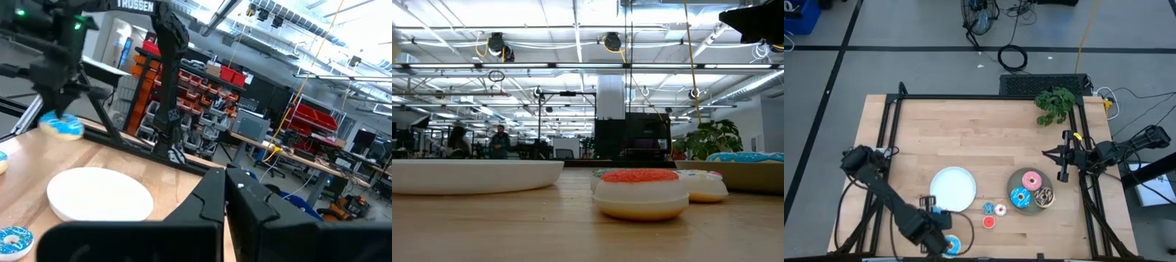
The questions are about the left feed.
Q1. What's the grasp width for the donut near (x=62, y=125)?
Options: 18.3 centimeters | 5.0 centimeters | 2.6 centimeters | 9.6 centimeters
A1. 5.0 centimeters

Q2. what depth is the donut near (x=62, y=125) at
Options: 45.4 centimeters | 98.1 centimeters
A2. 45.4 centimeters

